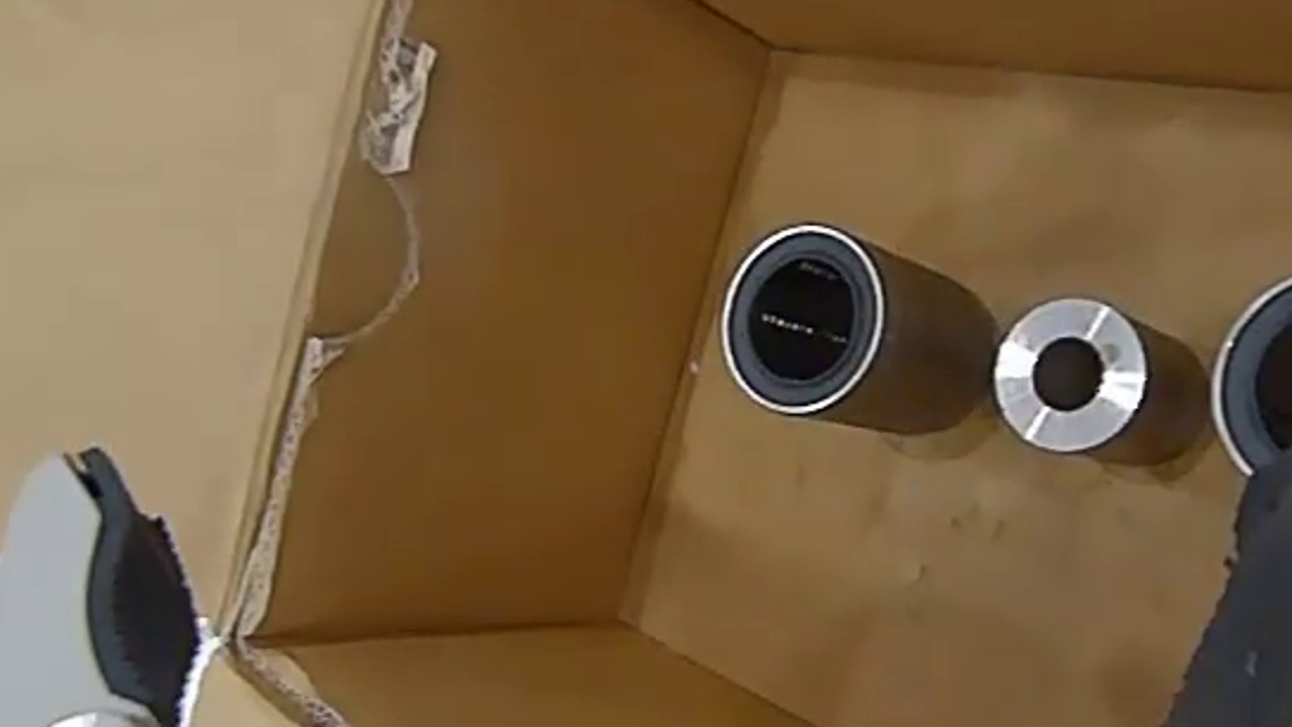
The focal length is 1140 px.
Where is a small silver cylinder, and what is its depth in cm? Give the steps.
Pixel: (1081, 381)
Edges: (1098, 300), (1098, 459)
Apparent size = 459 − 300 = 159 px
Actual size ≈ 3.9 cm
Distance = focal length × actual size ÷ apparent size = 1140 × 3.9 ÷ 159 = 28.0 cm
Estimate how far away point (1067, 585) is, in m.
0.321
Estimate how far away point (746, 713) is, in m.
0.362
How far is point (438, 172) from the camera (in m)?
0.319
